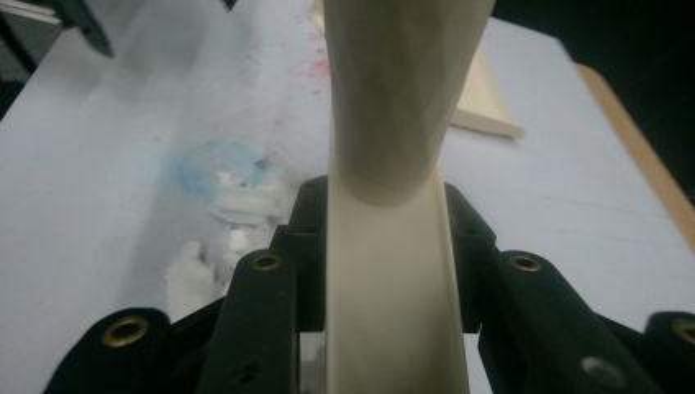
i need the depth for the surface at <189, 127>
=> That's 203 mm.
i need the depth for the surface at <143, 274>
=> That's 153 mm.
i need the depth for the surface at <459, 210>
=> That's 91 mm.
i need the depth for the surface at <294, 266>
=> That's 71 mm.
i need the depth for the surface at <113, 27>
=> That's 225 mm.
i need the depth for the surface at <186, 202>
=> That's 178 mm.
